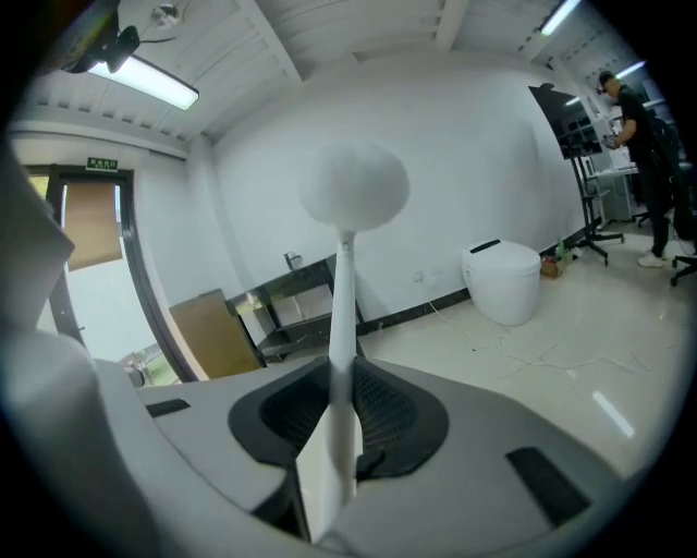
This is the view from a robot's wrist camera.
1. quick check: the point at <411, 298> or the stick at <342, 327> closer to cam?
The stick at <342, 327>
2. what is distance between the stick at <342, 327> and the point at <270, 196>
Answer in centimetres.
180.2 cm
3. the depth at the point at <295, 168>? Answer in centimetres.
141.9 cm
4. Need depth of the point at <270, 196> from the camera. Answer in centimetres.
152.4 cm
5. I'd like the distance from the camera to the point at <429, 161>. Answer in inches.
47.9 in
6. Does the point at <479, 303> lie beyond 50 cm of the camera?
Yes
